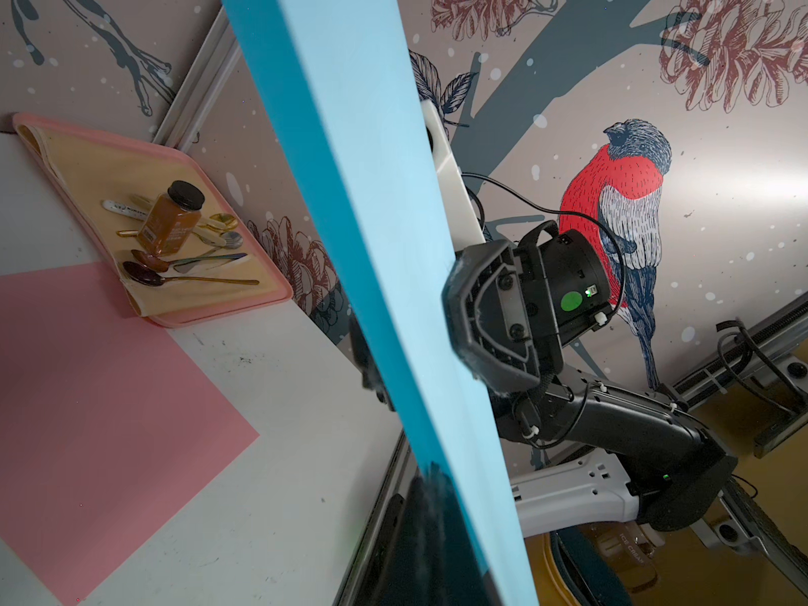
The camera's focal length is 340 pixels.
Relative to my gripper, is the pale pink sheet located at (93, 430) on the left or the right?
A) right
B) left
B
The pale pink sheet is how far from the camera?
A) 20 cm
B) 33 cm
B
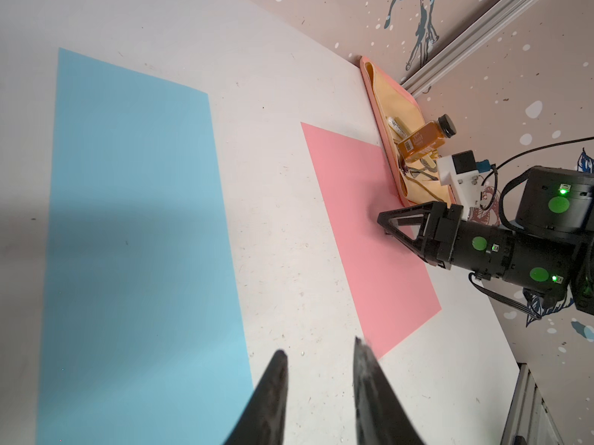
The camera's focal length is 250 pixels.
Relative to my gripper, is the wider light pink sheet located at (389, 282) on the left or the right?
A) right
B) left
A
The wider light pink sheet is how far from the camera?
A) 60 cm
B) 21 cm
C) 12 cm
D) 35 cm
D
